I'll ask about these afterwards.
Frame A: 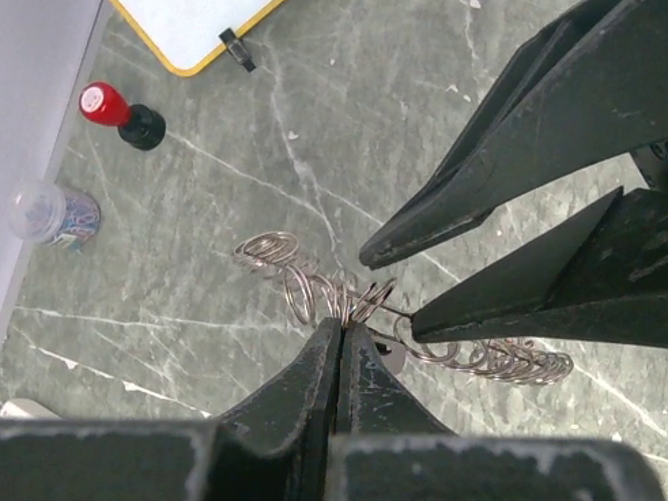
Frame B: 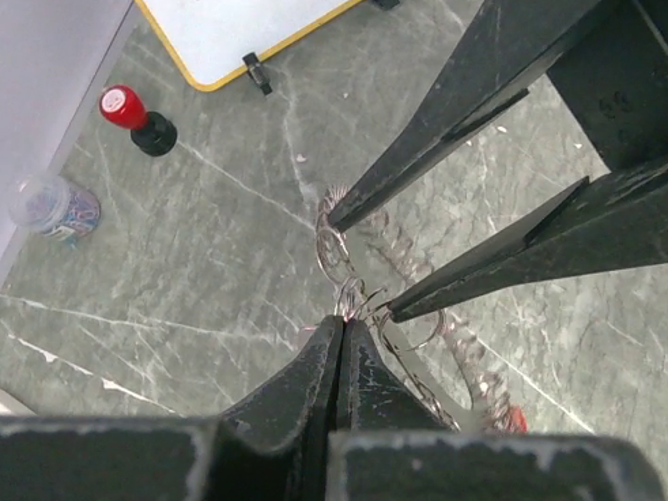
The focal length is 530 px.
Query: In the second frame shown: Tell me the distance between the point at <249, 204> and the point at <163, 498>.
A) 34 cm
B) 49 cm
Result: B
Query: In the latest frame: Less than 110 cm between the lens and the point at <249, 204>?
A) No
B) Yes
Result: B
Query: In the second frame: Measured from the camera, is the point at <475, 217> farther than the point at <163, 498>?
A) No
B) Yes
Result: B
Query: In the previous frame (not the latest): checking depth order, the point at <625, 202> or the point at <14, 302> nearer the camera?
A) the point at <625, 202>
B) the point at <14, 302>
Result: A
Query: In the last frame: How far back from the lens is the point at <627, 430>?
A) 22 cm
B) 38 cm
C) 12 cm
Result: B
